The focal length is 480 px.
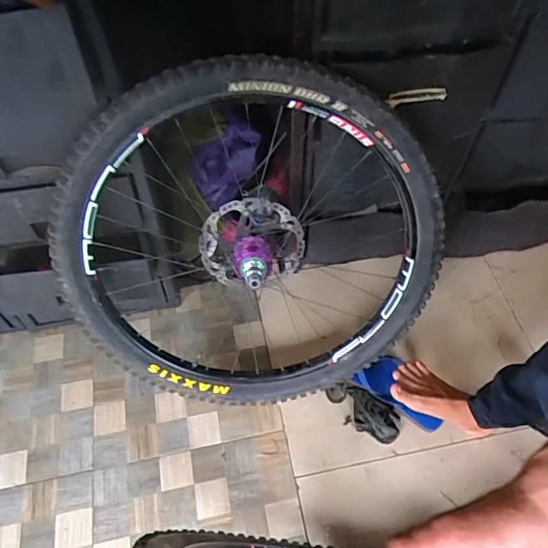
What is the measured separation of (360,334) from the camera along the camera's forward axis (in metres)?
0.98

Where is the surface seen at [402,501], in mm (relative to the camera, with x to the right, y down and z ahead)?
(259, 457, 956)

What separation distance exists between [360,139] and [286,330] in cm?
49.2

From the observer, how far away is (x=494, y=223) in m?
1.09

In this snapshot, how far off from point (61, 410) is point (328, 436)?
1.920ft

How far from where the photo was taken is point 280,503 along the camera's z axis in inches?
37.15

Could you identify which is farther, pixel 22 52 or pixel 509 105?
pixel 509 105

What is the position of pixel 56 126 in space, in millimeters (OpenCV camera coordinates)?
(-322, -217, 704)

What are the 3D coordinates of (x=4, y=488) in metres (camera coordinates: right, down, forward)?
(-0.542, 0.431, 0.957)

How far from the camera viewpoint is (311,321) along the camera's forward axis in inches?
43.07

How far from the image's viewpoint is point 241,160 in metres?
1.02

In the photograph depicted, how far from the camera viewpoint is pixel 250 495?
3.102ft

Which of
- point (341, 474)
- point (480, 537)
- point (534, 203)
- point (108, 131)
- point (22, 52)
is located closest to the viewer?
point (480, 537)

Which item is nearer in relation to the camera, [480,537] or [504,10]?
[480,537]

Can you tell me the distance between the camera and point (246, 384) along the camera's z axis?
1014 mm

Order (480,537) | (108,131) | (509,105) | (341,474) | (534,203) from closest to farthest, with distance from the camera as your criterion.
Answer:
(480,537), (108,131), (509,105), (341,474), (534,203)

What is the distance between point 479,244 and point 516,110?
13.89 inches

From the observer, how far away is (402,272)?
89.7cm

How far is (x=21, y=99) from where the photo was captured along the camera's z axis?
2.086 feet

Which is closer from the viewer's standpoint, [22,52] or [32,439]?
[22,52]

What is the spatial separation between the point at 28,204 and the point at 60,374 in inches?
17.37

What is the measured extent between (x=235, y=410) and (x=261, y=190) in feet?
1.62

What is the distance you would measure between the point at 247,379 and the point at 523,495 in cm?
74.3
